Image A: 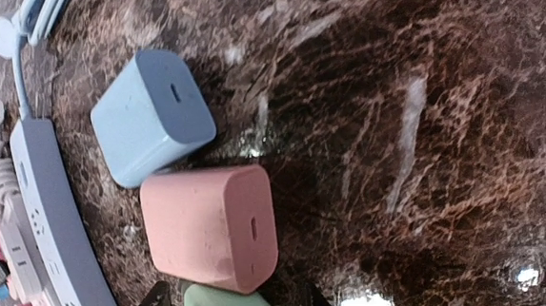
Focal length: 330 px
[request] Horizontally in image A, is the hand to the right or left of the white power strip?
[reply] right
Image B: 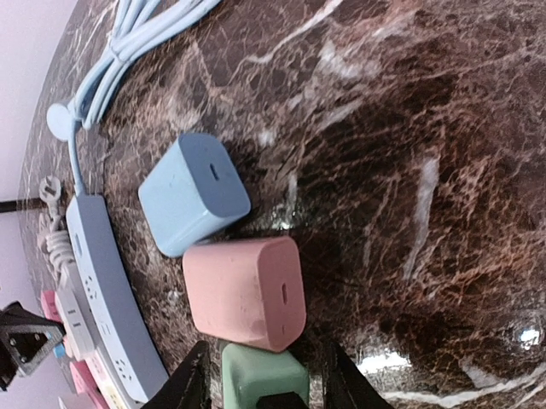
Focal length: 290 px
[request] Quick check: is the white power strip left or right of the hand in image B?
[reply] left
